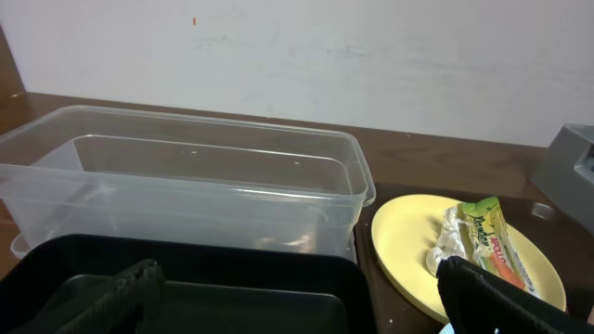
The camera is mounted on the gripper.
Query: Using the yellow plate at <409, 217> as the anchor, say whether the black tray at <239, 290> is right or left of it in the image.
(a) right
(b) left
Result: b
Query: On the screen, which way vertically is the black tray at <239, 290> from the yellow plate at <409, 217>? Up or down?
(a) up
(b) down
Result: b
